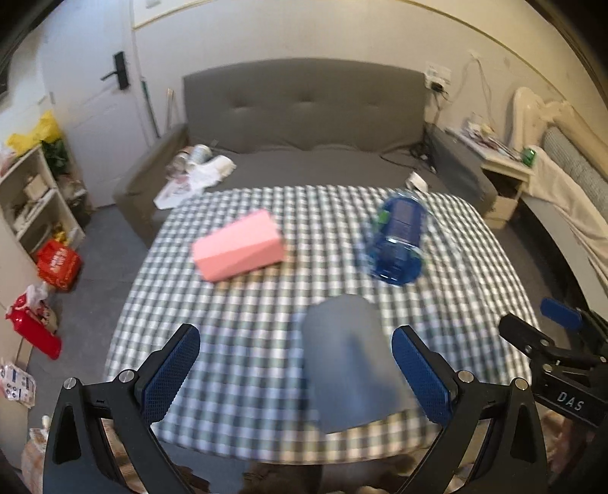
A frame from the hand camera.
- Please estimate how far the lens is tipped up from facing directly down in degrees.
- 44°
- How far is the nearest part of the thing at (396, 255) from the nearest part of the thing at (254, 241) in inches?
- 4 inches
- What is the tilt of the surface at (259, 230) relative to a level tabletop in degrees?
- 29°
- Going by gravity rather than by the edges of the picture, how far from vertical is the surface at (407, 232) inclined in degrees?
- 87°
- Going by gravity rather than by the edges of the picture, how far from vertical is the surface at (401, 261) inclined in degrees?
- 4°
